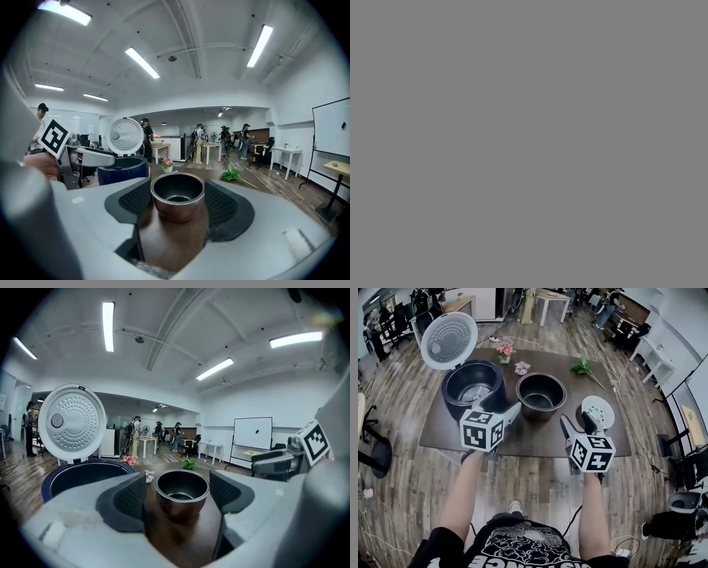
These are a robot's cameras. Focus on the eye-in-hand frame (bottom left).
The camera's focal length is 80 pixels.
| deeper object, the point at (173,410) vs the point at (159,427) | the point at (173,410) |
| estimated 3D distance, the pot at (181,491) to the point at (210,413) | 3.66 meters |
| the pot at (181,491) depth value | 0.39 meters |
